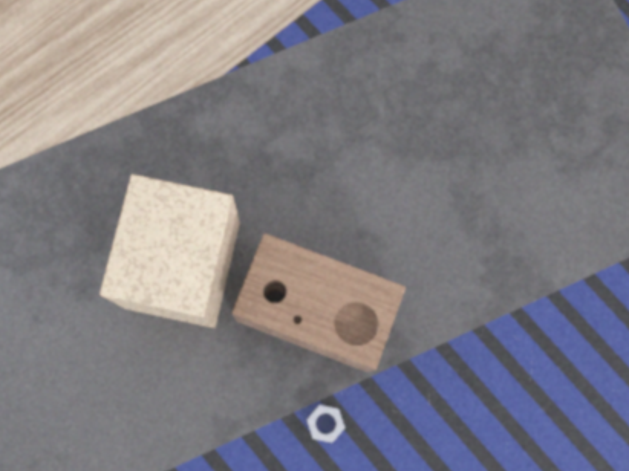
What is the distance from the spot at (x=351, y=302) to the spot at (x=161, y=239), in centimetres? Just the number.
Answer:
10.9
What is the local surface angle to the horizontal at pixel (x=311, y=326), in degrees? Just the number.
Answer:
0
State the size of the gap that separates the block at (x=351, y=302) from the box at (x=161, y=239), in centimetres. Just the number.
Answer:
1.2
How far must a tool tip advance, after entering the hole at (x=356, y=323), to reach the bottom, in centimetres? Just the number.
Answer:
0.8
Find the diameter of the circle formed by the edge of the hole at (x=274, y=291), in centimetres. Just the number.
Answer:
1.3
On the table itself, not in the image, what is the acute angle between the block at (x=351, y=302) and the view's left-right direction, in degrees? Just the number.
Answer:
21
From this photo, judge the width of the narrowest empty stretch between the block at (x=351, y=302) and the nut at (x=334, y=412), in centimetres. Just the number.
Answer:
2.7
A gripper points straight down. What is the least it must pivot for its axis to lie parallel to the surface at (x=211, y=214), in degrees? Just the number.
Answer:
90
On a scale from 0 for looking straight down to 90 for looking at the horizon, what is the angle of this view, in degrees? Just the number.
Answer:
13
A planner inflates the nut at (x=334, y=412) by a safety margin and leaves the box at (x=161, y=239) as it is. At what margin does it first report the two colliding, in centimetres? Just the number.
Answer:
7.7
